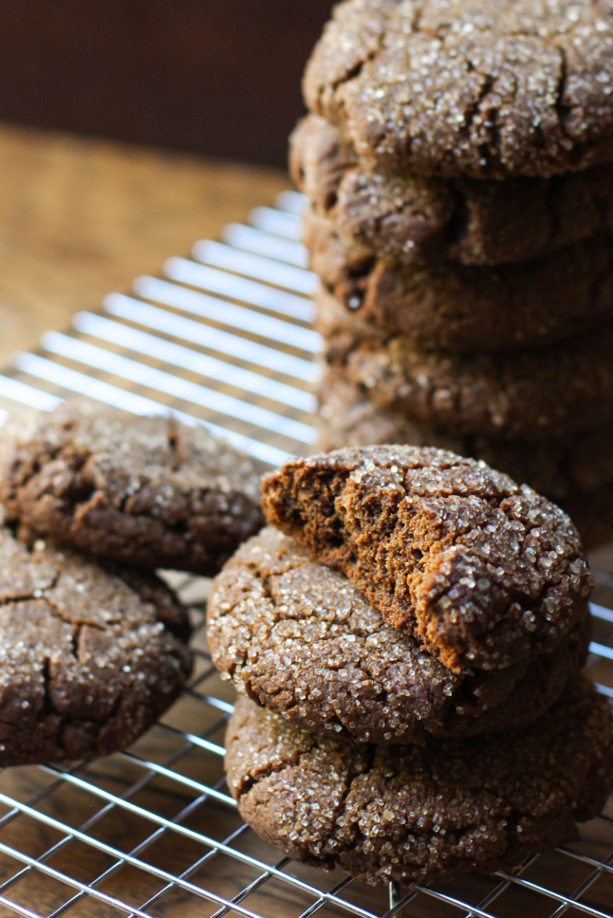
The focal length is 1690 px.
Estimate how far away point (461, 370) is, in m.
0.38
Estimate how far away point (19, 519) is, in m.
0.36
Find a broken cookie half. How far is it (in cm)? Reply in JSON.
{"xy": [439, 548], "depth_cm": 29.7}
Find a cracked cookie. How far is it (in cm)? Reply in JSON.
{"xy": [359, 657], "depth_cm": 30.0}
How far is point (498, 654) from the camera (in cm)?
29.0
